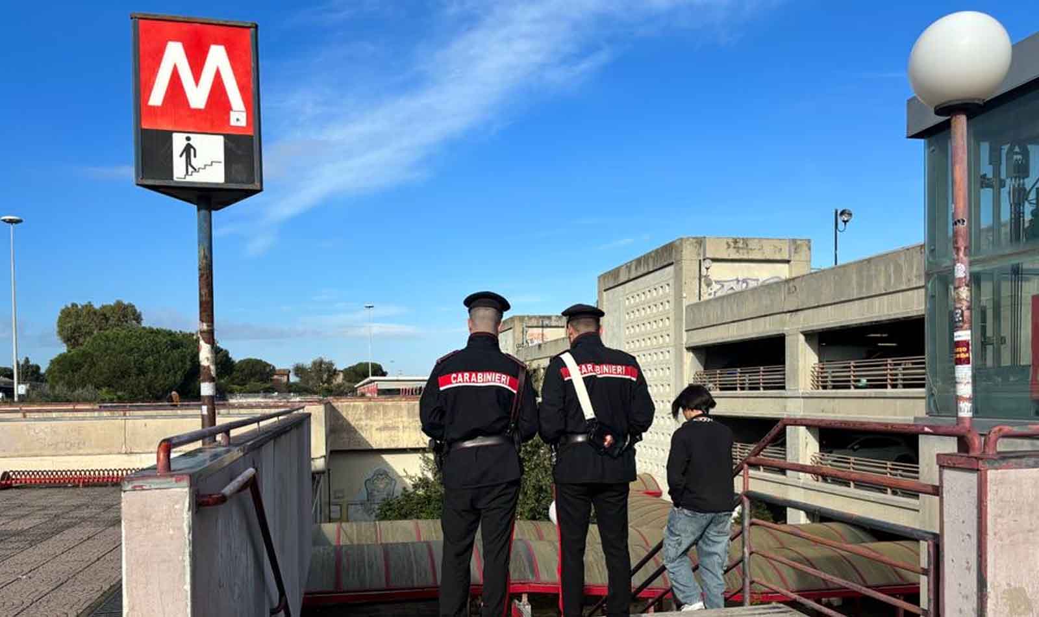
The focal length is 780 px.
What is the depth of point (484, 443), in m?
4.422
